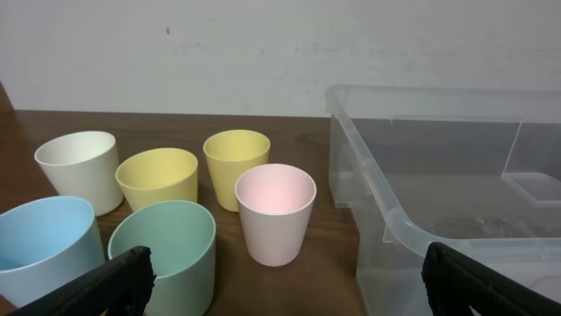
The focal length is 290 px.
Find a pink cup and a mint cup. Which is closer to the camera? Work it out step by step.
Pink cup: pixel (275, 187), depth: about 30.5 cm
Mint cup: pixel (172, 227), depth: about 25.3 cm
Comparison: 25.3 < 30.5
Closer: mint cup
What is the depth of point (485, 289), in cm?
6.1
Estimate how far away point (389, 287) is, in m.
0.21
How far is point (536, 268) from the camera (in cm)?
15.4
